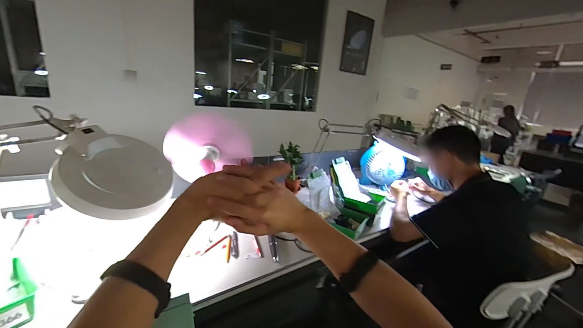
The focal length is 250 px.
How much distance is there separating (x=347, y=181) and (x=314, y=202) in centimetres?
33.8

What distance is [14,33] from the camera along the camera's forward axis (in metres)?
1.721

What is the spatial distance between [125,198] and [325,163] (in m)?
1.000

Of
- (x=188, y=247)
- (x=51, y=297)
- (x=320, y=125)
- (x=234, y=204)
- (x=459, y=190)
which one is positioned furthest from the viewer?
(x=320, y=125)

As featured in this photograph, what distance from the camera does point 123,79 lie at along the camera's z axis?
6.775 ft

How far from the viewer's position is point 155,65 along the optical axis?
216.7cm

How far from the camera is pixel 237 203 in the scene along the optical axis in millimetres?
382

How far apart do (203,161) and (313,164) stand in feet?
2.436

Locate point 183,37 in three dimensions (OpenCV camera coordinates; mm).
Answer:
(-969, -1141, 2222)

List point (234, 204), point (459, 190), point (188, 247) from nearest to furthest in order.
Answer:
point (234, 204) < point (188, 247) < point (459, 190)

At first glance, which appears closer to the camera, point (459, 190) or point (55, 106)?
point (459, 190)

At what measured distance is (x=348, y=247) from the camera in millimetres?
407

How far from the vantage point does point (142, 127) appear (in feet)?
7.212

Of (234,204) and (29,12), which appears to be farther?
(29,12)

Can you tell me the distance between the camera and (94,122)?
1.982 metres

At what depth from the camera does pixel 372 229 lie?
1.013 metres

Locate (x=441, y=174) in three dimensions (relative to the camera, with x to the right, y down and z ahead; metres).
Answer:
(0.664, 0.045, 1.098)

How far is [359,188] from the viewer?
3.771 ft

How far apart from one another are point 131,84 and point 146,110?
23.6cm

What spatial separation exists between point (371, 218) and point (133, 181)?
79.8 centimetres

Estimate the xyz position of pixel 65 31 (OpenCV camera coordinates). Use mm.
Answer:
(-1659, -972, 1816)

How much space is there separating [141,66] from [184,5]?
0.644 meters

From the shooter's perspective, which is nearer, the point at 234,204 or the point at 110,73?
the point at 234,204
